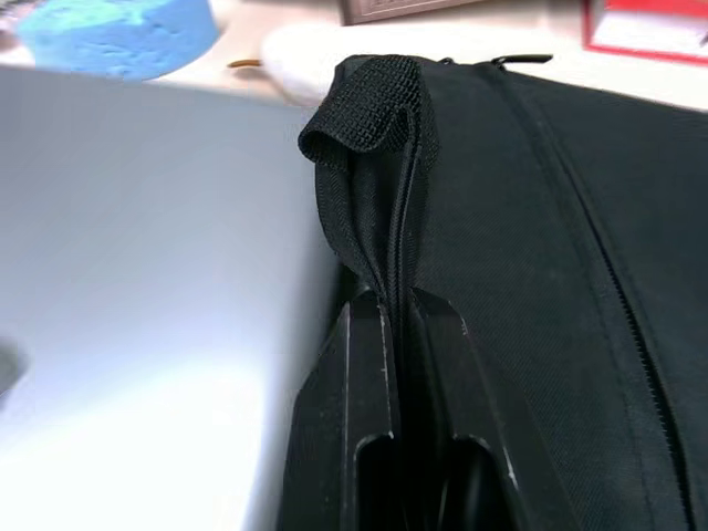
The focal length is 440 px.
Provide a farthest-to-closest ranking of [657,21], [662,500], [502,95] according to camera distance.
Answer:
1. [657,21]
2. [502,95]
3. [662,500]

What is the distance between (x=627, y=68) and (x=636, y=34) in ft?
0.114

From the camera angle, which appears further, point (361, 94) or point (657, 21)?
point (657, 21)

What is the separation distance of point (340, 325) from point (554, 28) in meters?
0.399

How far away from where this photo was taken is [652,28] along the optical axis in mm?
333

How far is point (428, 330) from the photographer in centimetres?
7.4

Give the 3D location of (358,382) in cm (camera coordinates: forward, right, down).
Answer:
(6.4, 0.1, 1.8)

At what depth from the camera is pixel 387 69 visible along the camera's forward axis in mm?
106

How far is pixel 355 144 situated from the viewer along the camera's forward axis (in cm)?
10.0

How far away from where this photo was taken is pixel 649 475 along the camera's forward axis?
0.100m

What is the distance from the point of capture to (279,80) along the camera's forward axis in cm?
32.5

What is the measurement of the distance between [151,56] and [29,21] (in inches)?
3.18

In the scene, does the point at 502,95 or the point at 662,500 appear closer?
the point at 662,500

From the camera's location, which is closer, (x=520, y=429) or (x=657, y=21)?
(x=520, y=429)

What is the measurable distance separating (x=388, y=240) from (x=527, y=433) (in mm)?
53

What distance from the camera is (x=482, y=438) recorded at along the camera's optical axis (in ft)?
0.190

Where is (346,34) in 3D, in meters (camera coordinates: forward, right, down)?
(0.362, -0.007, -0.193)

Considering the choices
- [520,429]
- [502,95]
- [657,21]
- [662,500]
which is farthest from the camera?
[657,21]

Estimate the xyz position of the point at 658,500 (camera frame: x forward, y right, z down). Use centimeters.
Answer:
(9.6, 6.8, 5.3)

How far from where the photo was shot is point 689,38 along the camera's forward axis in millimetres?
331

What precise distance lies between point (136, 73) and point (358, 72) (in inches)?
11.97

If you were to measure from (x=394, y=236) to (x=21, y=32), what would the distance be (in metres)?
0.357

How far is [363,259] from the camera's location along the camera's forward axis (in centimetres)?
10.1
